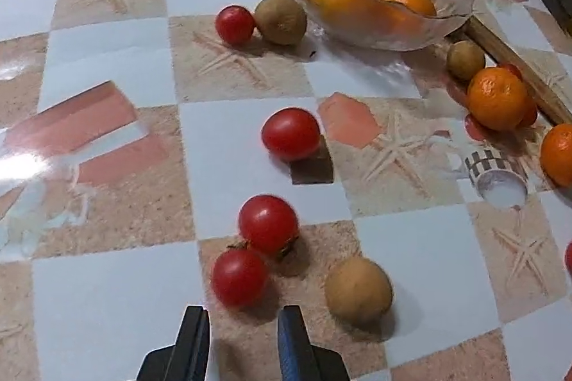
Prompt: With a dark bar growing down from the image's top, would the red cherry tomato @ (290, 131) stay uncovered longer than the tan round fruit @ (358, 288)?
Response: no

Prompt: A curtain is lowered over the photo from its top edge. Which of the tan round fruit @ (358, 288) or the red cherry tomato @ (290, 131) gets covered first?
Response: the red cherry tomato

